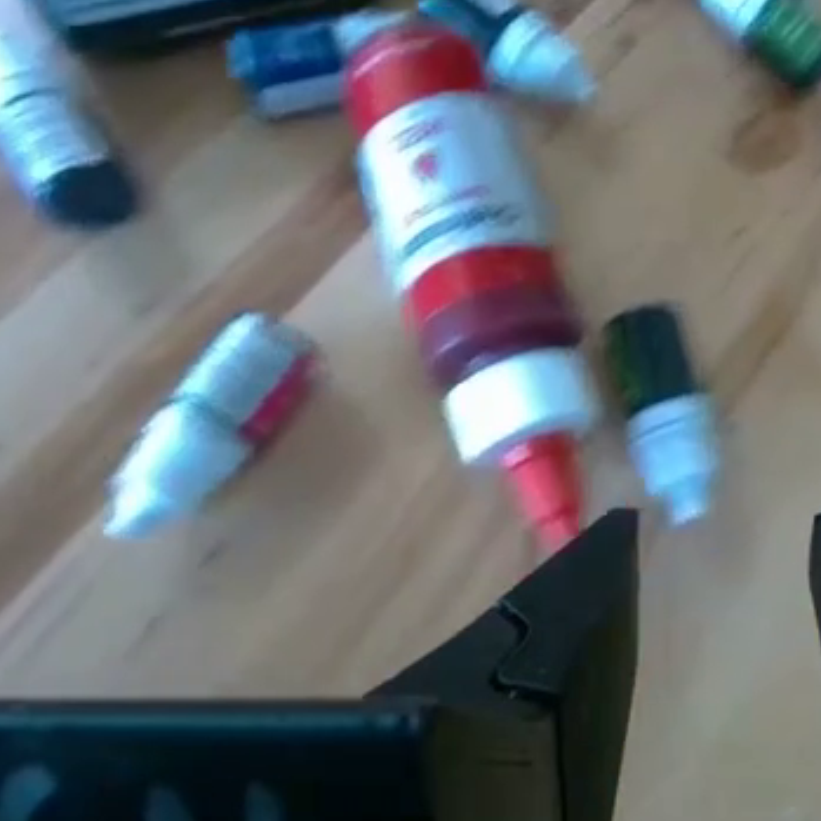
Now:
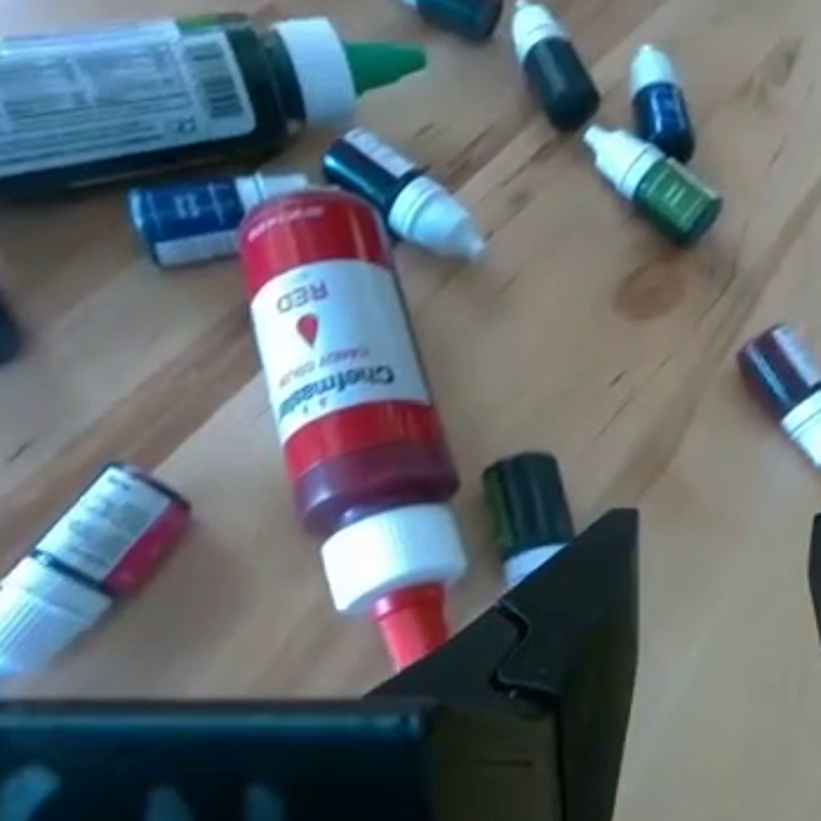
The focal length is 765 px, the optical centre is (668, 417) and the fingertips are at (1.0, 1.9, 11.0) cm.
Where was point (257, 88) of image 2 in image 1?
out of view
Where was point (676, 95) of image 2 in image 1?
out of view
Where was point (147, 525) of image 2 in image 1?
[278, 375]
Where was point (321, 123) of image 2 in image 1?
out of view
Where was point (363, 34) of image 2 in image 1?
out of view
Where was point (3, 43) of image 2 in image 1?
out of view
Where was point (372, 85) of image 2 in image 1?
out of view
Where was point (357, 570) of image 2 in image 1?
[485, 420]
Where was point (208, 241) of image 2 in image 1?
[312, 86]
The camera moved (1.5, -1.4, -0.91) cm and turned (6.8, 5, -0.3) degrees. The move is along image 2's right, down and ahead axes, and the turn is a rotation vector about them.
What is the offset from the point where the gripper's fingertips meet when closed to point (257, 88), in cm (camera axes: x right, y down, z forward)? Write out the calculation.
Same point in image 1: out of view, so can't triangulate
Depth by eye ≈ 19.9 cm
Right of the camera ≈ -10.8 cm
Down from the camera ≈ -8.7 cm
From the fingertips = (right, down, depth) − fingertips = (-10.8, -8.7, 19.9) − (1.0, 1.9, 11.0) = (-11.8, -10.6, 8.9) cm
Between the fingers? no
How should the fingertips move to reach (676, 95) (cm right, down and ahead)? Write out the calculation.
Same point in image 1: out of view, so can't triangulate
Depth by eye ≈ 25.5 cm
Right of the camera = (x − centre x) × depth ÷ focal length = (676 − 668) × 25.5 ÷ 765 = 0.3 cm
Down from the camera = (y − centre y) × depth ÷ focal length = (95 − 417) × 25.5 ÷ 765 = -10.7 cm
From the fingertips = (right, down, depth) − fingertips = (0.3, -10.7, 25.5) − (1.0, 1.9, 11.0) = (-0.7, -12.6, 14.5) cm
Between the fingers? no
